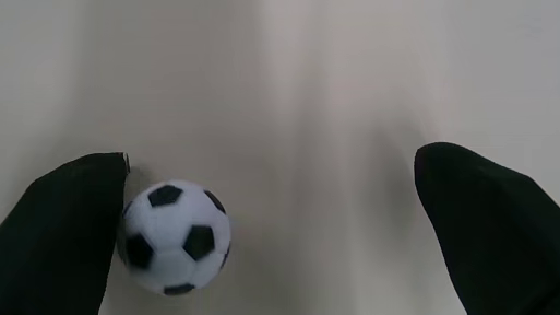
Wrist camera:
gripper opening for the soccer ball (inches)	0.9
